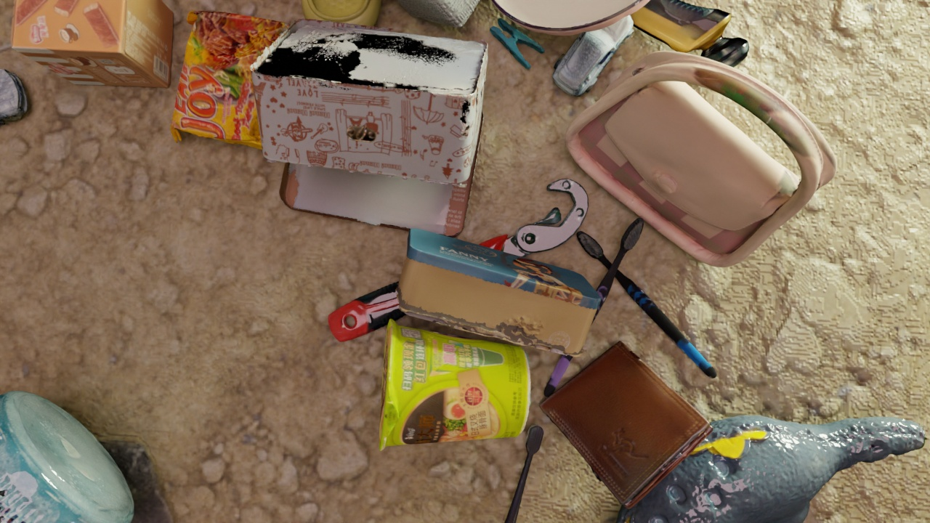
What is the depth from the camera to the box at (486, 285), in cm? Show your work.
Opposite edges: (402, 269), (592, 321)
True span across the line of sight ≈ 17.1 cm
Span in pixels = √((592 − 402)² + (321 − 269)²) = 197 px
Focal length ≈ 670 px
Distance = focal length × true span ÷ span in pixels = 670 × 17.1 ÷ 197 = 58.2 cm
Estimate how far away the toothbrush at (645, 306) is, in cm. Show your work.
Opposite edges: (577, 232), (716, 376)
True span across the line of sight ≈ 18.8 cm
Span in pixels = √((716 − 577)² + (376 − 232)²) = 200 px
Distance = focal length × true span ÷ span in pixels = 670 × 18.8 ÷ 200 = 63.0 cm
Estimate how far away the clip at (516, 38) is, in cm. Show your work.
Opposite edges: (489, 29), (530, 66)
True span across the line of sight ≈ 5.3 cm
Span in pixels = √((530 − 489)² + (66 − 29)²) = 55 px
Distance = focal length × true span ÷ span in pixels = 670 × 5.3 ÷ 55 = 64.6 cm
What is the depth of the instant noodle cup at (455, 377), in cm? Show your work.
Opposite edges: (383, 385), (529, 385)
True span across the line of sight ≈ 12.8 cm
Span in pixels = 529 − 383 = 146 px
Distance = focal length × true span ÷ span in pixels = 670 × 12.8 ÷ 146 = 58.7 cm
